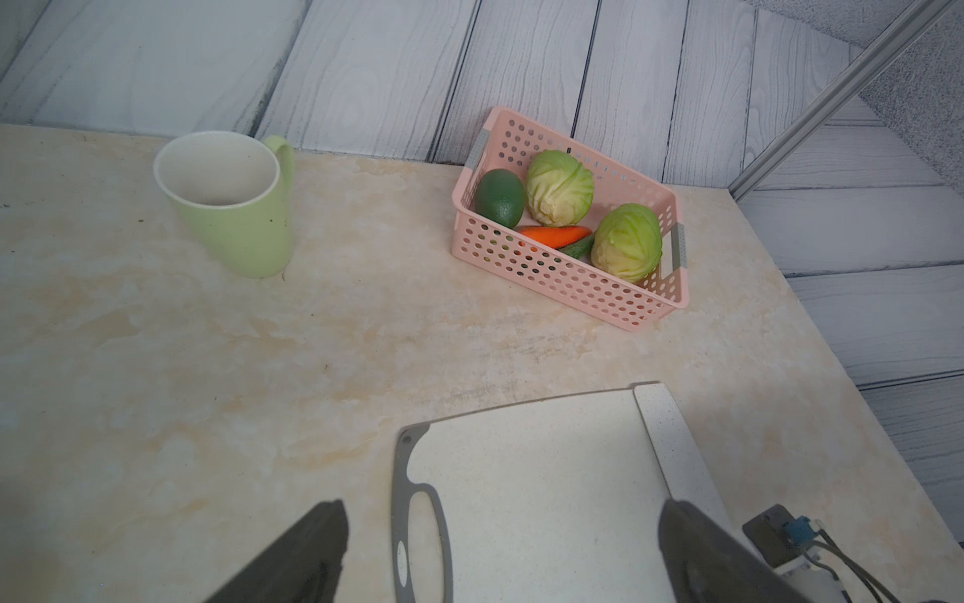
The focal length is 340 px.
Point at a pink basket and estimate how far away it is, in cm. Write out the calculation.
Location: (493, 247)
Edges: (461, 173), (687, 273)
Span in the image = sqrt((687 - 461)^2 + (273 - 173)^2) = 247 px
Physical span ≈ 29.2 cm
Distance = focal length * physical span / span in the image = 340 * 29.2 / 247 = 40.2 cm
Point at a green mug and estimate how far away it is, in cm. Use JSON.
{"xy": [226, 177], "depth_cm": 29.2}
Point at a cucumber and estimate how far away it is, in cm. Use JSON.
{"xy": [580, 247], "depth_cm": 46.1}
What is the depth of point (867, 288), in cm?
56.9
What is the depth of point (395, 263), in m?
0.386
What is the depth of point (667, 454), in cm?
37.9
